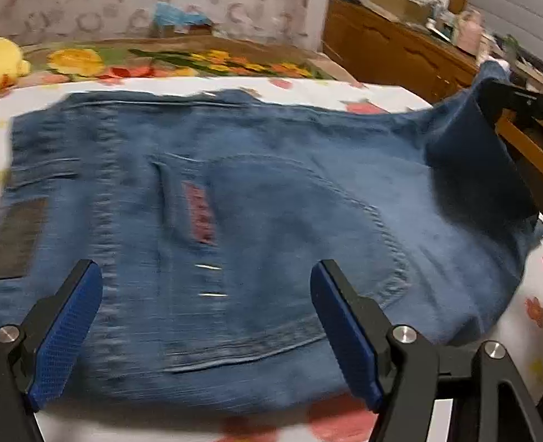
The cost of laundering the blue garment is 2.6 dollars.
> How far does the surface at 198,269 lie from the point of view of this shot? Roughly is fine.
18 centimetres
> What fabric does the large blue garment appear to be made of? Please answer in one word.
Denim
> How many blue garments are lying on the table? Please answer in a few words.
One garment
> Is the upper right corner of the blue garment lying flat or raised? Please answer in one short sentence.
The upper right corner of the garment is raised.
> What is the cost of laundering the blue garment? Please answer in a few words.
2.6 dollars
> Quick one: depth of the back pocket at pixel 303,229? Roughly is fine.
22 centimetres
